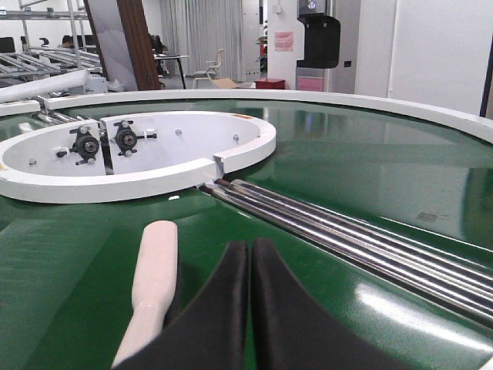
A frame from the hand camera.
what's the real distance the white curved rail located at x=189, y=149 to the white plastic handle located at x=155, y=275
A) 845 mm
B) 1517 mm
A
